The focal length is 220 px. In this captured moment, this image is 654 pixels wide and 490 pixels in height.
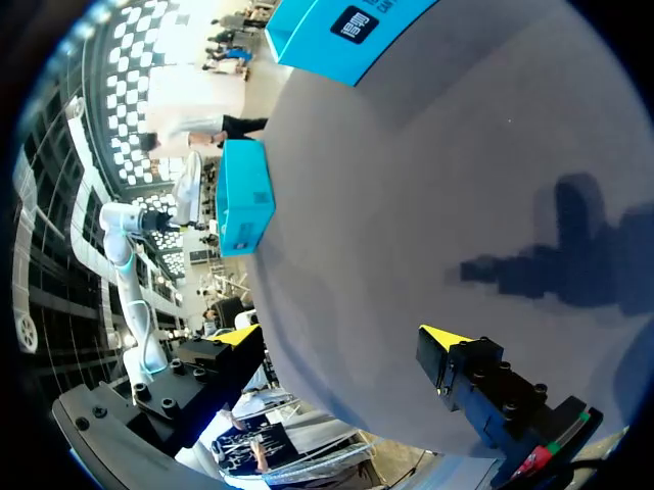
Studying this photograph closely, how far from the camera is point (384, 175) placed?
276 millimetres

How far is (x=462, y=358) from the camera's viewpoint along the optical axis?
0.061m

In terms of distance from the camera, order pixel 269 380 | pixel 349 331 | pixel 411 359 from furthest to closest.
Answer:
pixel 269 380 → pixel 349 331 → pixel 411 359

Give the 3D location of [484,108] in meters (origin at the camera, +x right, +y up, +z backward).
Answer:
(0.149, 0.148, -0.149)

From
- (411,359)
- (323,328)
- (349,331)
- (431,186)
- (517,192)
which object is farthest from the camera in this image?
(323,328)

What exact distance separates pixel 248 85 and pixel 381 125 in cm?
597.8

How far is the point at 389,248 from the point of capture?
0.287 m

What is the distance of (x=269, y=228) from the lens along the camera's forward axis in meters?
0.667

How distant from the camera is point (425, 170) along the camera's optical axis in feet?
0.743

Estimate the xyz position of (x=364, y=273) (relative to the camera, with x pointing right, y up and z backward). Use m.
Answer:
(0.036, -0.035, -0.333)

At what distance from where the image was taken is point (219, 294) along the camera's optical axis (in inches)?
204.10

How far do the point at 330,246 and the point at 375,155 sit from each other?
185 mm

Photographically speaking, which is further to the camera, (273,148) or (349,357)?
(273,148)

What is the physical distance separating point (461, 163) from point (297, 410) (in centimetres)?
446.6

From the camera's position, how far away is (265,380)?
115.37 inches

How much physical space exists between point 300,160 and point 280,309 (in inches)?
18.67

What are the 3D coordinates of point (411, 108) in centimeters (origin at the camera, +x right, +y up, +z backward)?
(9.0, 18.2, -22.1)

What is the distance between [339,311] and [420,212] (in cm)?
24.6

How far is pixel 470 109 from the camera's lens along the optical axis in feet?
0.533

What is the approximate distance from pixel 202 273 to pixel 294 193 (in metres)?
7.499

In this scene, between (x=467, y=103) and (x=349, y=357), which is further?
(x=349, y=357)

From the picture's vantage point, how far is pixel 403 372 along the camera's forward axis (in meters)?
0.283

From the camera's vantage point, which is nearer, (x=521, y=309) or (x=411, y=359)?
(x=521, y=309)
